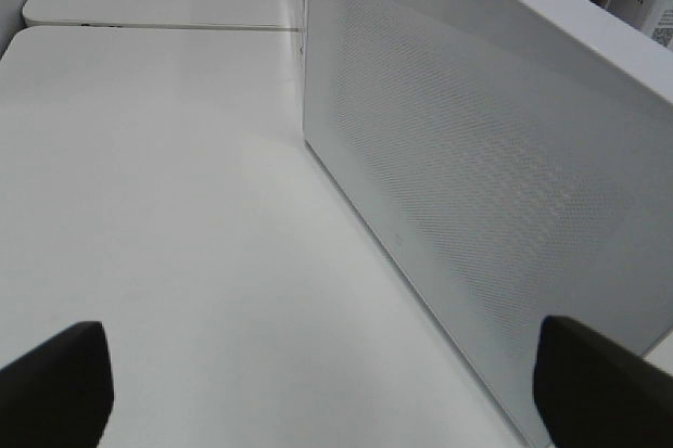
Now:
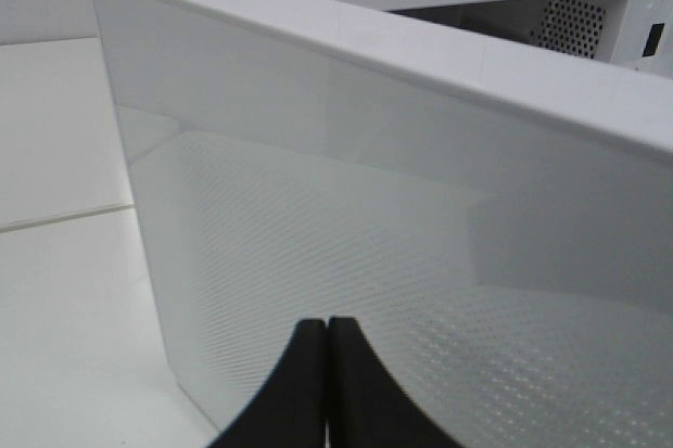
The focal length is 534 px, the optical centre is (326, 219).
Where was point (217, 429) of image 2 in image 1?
[324, 172]
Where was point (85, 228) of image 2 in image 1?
[253, 37]
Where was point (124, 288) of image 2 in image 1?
[276, 82]
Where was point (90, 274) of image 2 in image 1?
[255, 69]
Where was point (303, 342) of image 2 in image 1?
on the gripper
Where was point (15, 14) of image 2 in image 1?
out of view
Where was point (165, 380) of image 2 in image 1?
[296, 141]
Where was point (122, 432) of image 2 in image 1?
[268, 160]
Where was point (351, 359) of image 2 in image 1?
on the gripper
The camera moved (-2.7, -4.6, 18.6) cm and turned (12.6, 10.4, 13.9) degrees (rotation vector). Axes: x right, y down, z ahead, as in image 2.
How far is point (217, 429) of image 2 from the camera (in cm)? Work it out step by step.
In image 1: (324, 172)
Lens distortion: small
With the camera's turn undone = (324, 172) rotated by (-12.6, -10.4, -13.9) degrees = (229, 303)
Disparity in y = 303 - 429 = -126 px
Pixels from centre = 303 - 219 = 84 px
Depth = (focal length · move down - pixels from centre · move ahead) / disparity = (534 · (-4.6) - 84 · 18.6) / (-126) = (-2456.4 - 1562.4) / (-126) = -4018.8 / (-126) = 31.9 cm
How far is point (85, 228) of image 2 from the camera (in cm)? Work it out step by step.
In image 1: (253, 37)
Lens distortion: small
With the camera's turn undone = (253, 37) rotated by (-12.6, -10.4, -13.9) degrees = (129, 189)
Disparity in x = 129 - 85 = 44 px
Pixels from centre = 129 - 326 = -197 px
Depth = (focal length · move right - pixels from centre · move ahead) / disparity = (534 · (-2.7) - (-197) · 18.6) / 44 = (-1441.8 - (-3664.2)) / 44 = 2222.4 / 44 = 50.5 cm
